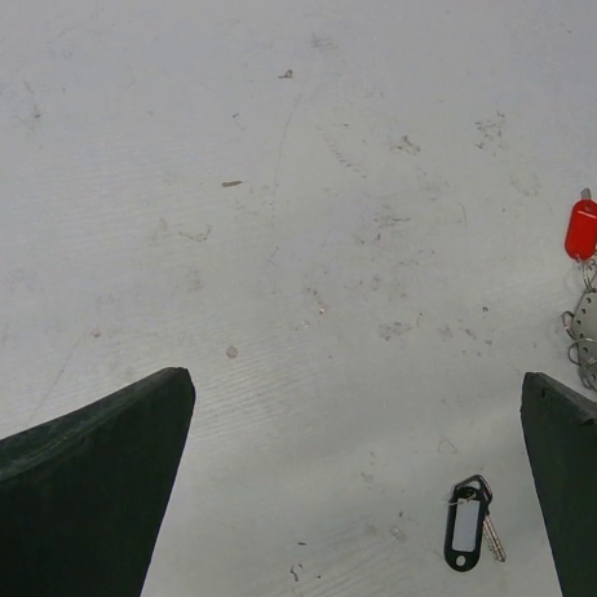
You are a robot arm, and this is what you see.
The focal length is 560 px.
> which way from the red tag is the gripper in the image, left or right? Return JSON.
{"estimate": "left"}
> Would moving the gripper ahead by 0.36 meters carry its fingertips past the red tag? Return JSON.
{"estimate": true}
